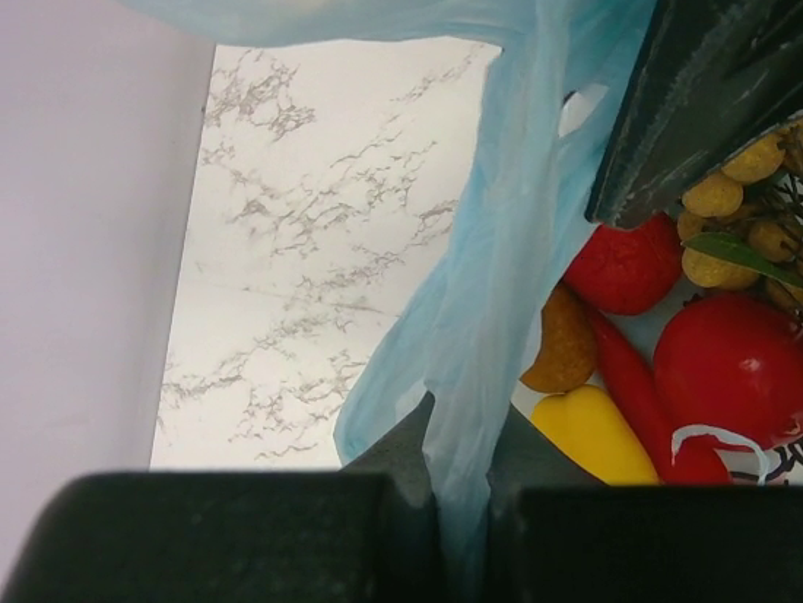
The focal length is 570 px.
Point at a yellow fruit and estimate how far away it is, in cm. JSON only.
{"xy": [716, 196], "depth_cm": 25.8}
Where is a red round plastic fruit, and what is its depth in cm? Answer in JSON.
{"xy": [735, 361], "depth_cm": 27.4}
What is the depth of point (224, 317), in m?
0.503
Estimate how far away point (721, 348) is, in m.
0.278
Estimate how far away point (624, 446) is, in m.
0.314
